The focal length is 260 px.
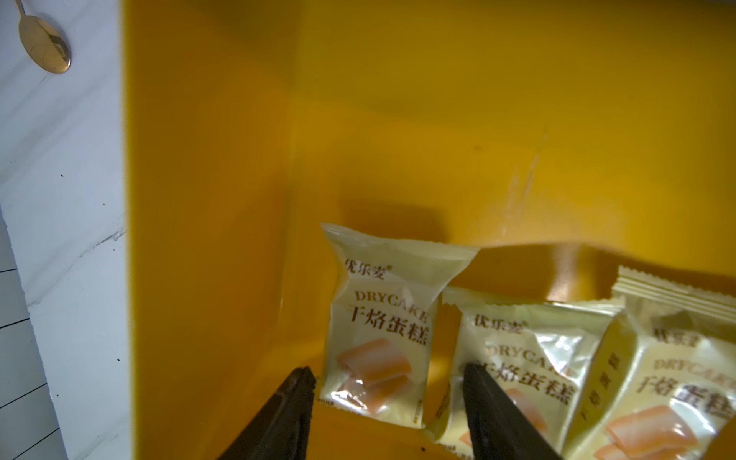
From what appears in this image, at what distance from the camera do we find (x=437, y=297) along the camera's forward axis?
95 mm

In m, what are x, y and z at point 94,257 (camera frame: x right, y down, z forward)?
(-0.309, 0.027, 0.281)

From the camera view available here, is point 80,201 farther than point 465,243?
Yes

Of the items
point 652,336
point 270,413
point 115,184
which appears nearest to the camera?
point 270,413

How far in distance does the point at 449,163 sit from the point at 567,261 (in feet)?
0.200

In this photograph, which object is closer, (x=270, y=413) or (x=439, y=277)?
(x=270, y=413)

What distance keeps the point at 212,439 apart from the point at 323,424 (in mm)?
48

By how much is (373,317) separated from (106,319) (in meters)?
0.367

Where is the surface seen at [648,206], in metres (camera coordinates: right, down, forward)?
(0.103, -0.009, 0.097)

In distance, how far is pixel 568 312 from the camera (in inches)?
3.74

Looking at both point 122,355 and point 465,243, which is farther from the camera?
point 122,355

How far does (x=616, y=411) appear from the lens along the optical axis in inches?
3.77

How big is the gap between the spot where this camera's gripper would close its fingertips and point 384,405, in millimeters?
15

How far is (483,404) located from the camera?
0.244 ft

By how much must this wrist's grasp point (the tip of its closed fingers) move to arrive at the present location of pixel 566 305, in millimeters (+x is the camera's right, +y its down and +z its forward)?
(70, -24, 1)

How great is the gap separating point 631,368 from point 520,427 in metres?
0.065

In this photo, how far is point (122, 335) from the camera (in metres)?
0.292

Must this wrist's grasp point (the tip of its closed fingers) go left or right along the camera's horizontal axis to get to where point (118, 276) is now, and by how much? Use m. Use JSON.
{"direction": "left", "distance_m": 0.284}

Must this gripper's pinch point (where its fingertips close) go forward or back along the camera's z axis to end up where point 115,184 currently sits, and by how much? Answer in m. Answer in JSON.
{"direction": "forward", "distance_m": 0.173}

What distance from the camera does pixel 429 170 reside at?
0.341 feet

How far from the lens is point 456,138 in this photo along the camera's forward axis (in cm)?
9.9

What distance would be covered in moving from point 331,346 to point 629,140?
127 mm

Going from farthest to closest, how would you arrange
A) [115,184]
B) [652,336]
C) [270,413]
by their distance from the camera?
[115,184] > [652,336] > [270,413]

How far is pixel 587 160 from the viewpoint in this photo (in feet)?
0.309

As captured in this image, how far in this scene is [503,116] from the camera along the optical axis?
0.309 ft

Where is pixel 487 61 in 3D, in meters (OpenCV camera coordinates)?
(0.038, -0.055, 0.089)

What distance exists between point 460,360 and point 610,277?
2.76 inches
